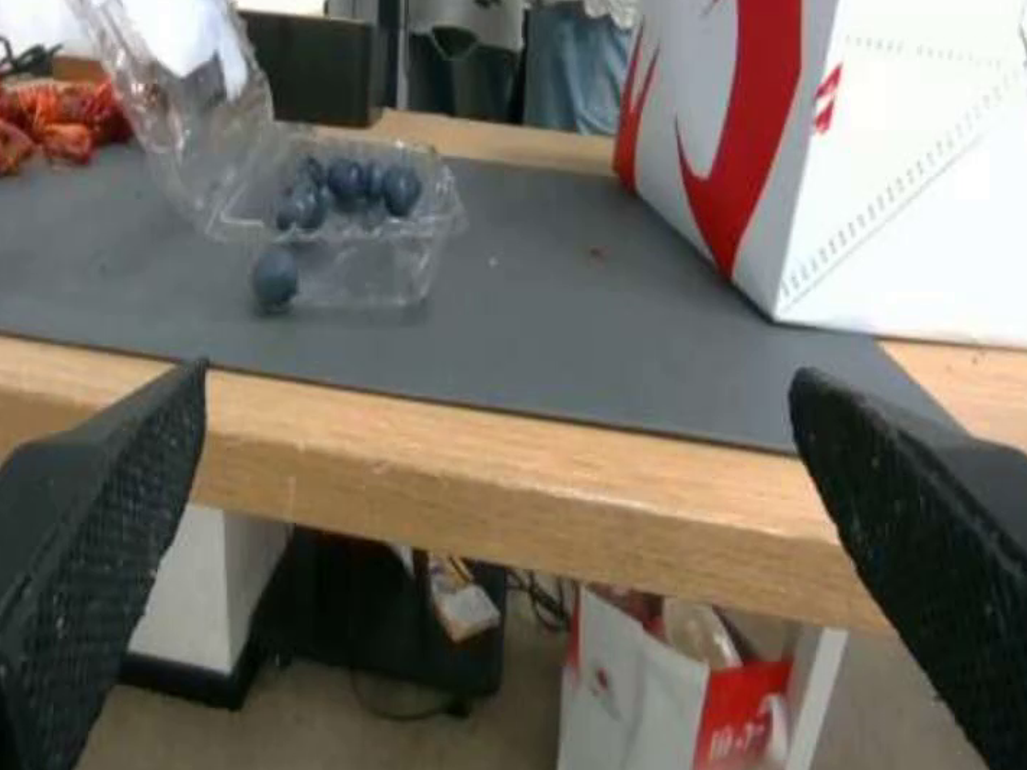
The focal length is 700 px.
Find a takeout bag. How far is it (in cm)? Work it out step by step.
Position in the image: (668, 741)
Opposite edges: (563, 701), (784, 748)
Span in pixels = sqrt((784 - 563)**2 + (748 - 701)**2) = 226 px
Real span ~ 29.8 cm
Distance from the camera = focal length * real span / span in pixels = 700 * 29.8 / 226 = 92.3 cm
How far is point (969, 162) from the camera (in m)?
0.306
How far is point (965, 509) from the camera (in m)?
0.081
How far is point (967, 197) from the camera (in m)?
0.310
